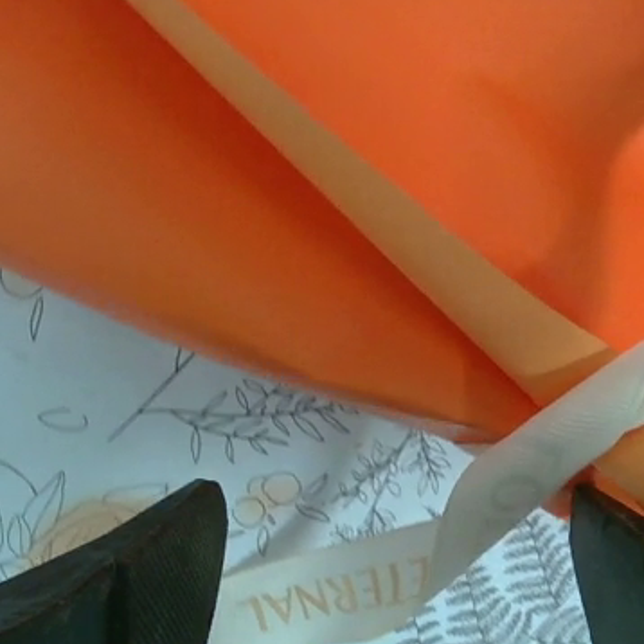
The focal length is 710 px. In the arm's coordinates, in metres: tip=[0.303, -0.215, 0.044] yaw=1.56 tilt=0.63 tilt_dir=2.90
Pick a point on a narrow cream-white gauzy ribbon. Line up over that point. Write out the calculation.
Narrow cream-white gauzy ribbon: pixel (349, 592)
Going straight down, the gripper lands at: (375, 450)
Offset right in the picture ~ -0.008 m
Offset up in the picture ~ -0.039 m
Picture right, in the arm's axes = (cos(yaw), sin(yaw)) = (cos(1.56), sin(1.56)) = (0.011, 1.000)
Picture up, in the arm's axes = (-sin(yaw), cos(yaw)) = (-1.000, 0.011)
Move = offset right * picture right + offset up * picture up = -0.008 * (0.011, 1.000) + (-0.039) * (-1.000, 0.011) = (0.039, -0.008) m
Target = tip + move = (0.303, -0.215) + (0.039, -0.008) = (0.342, -0.223) m
Distance to move = sqrt(0.039**2 + (-0.008)**2) = 0.040 m
Lined up to begin with (within 0.02 m)? 0.040 >= 0.02, so no
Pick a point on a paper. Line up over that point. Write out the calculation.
Paper: pixel (2, 421)
Going straight down, the gripper lands at: (375, 450)
Offset right in the picture ~ -0.088 m
Offset up in the picture ~ 0.012 m
Picture right, in the arm's axes = (cos(yaw), sin(yaw)) = (cos(1.56), sin(1.56)) = (0.011, 1.000)
Picture up, in the arm's axes = (-sin(yaw), cos(yaw)) = (-1.000, 0.011)
Move = offset right * picture right + offset up * picture up = -0.088 * (0.011, 1.000) + 0.012 * (-1.000, 0.011) = (-0.013, -0.088) m
Target = tip + move = (0.303, -0.215) + (-0.013, -0.088) = (0.290, -0.303) m
Distance to move = sqrt((-0.013)**2 + (-0.088)**2) = 0.089 m
Lined up to begin with (within 0.02 m)? 0.089 >= 0.02, so no
